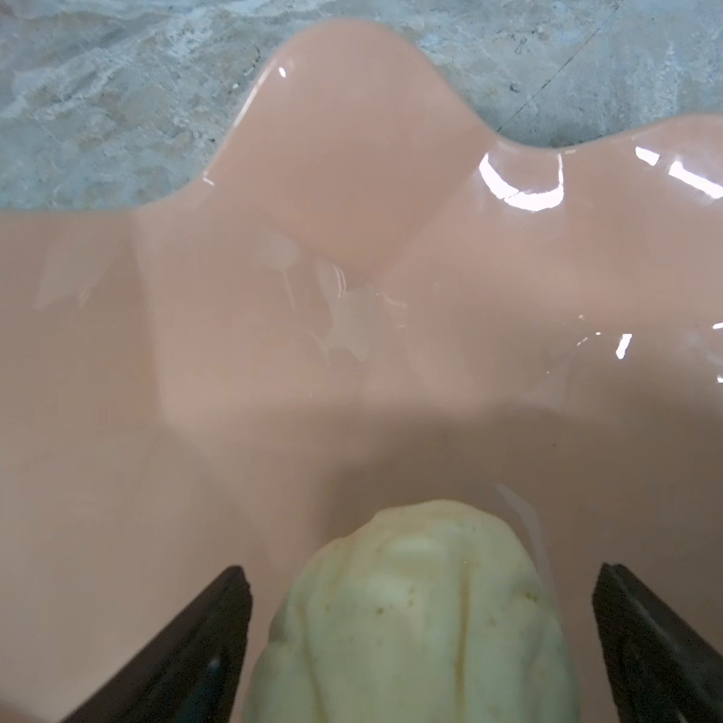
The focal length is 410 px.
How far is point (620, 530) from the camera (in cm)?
12.6
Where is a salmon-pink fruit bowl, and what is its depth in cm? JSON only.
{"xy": [390, 282], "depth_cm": 11.6}
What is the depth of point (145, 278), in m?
0.094
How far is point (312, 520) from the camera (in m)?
0.122
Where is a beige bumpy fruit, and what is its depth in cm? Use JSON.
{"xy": [414, 625], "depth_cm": 7.5}
